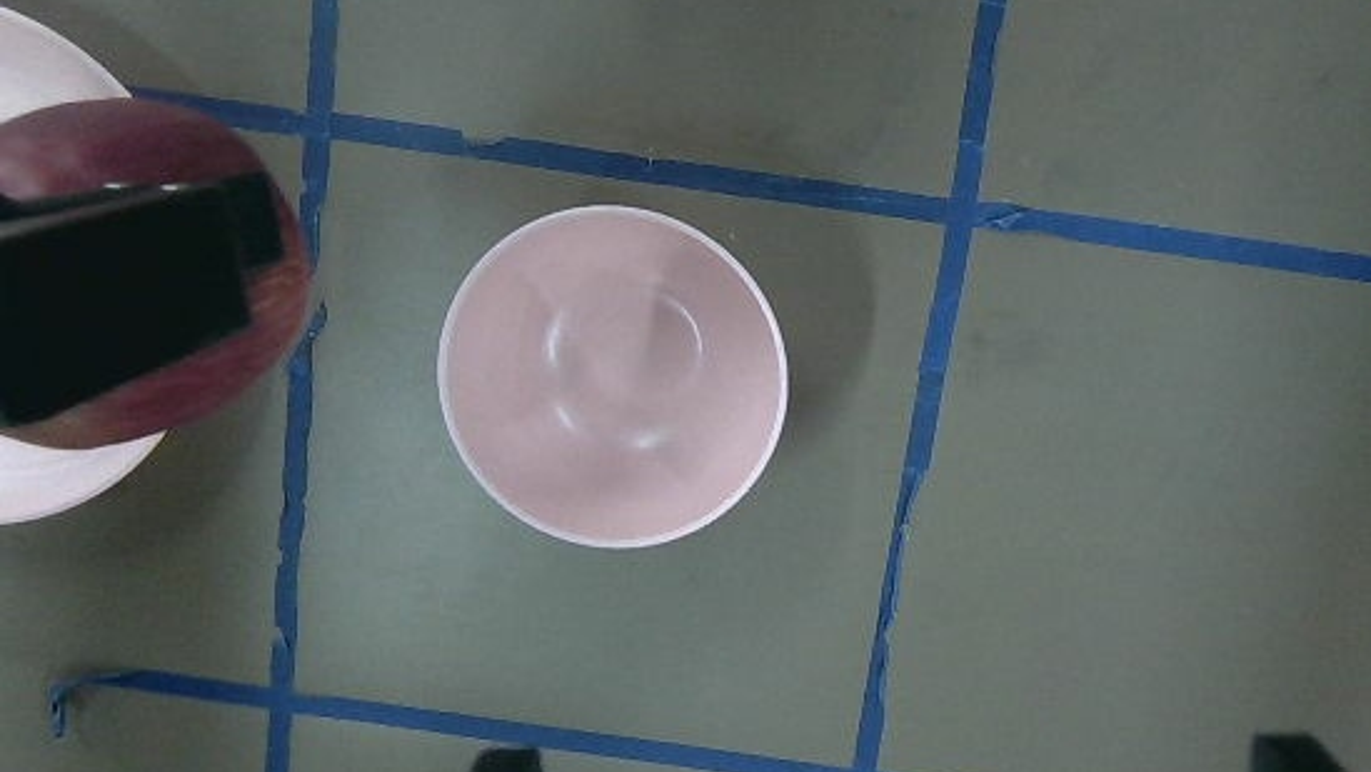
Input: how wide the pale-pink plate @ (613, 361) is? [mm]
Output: 121mm
